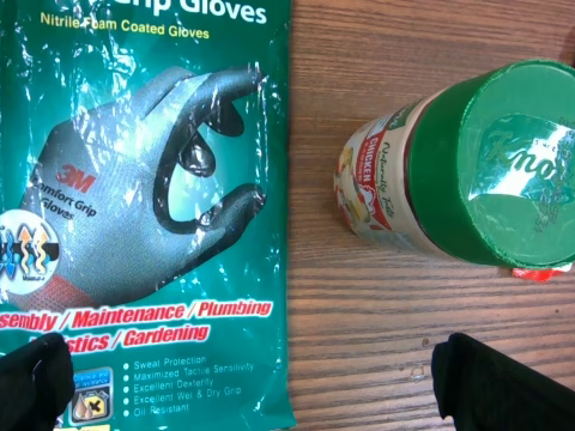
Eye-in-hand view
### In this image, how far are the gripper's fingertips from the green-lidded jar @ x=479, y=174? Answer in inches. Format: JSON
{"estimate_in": 3.3}

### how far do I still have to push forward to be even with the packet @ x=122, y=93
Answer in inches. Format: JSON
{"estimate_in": 3.5}

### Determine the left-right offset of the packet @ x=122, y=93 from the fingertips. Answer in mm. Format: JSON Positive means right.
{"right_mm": -54}

